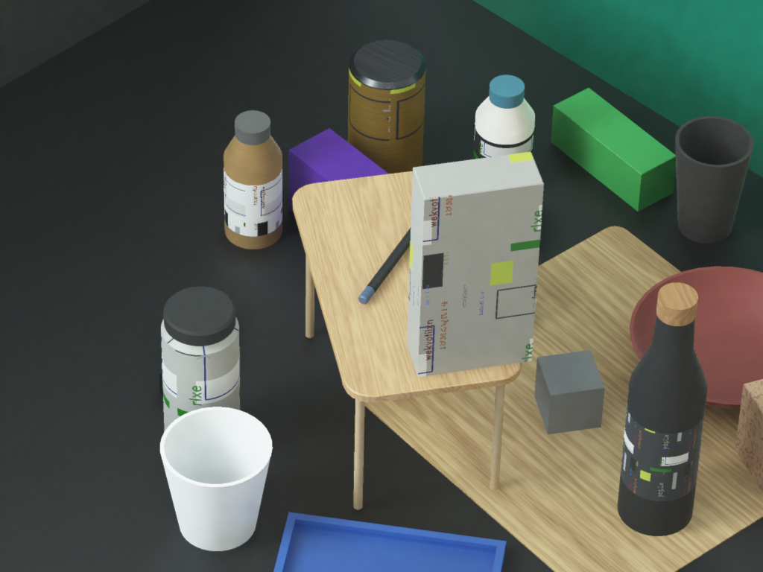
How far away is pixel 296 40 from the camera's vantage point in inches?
122.57

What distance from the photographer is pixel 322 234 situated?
2.698m

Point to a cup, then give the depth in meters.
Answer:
(710,176), 2.856 meters

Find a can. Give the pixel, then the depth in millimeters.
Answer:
(387, 104), 2891 millimeters

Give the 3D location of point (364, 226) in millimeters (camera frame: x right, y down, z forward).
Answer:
(-13, -47, 2706)

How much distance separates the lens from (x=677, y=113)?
10.898ft

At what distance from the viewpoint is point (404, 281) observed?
8.726 feet

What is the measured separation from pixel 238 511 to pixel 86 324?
29.6cm

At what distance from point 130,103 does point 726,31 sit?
22.96 inches

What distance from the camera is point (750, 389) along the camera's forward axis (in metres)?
2.679

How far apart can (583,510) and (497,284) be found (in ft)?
0.808

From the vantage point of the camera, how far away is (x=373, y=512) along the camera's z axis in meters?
2.678

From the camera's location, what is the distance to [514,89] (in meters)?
2.897

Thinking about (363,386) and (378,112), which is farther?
(378,112)

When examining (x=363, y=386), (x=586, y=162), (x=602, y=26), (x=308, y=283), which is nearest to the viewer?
(x=363, y=386)

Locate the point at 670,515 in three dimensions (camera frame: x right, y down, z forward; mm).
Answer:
(226, 179, 2649)

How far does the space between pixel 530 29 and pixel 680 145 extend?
564mm

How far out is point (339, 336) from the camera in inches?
102.84

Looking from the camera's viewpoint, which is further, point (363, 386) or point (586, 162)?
point (586, 162)
